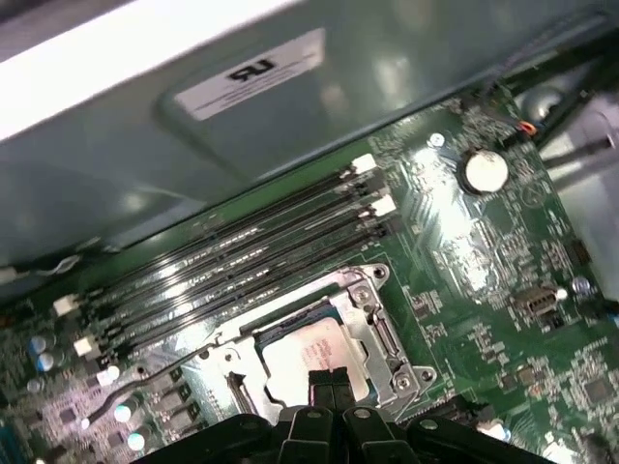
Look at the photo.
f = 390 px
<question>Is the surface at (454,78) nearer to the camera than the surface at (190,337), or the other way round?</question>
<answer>The surface at (454,78).</answer>
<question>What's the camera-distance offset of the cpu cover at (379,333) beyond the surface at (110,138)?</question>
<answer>About 10.6 cm.</answer>
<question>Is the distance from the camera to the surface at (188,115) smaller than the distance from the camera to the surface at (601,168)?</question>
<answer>Yes.</answer>
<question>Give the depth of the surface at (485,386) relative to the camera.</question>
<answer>About 18.8 cm.</answer>
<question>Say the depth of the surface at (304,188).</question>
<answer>About 18.3 cm.</answer>
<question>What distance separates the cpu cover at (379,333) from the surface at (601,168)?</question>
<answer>About 14.8 cm.</answer>
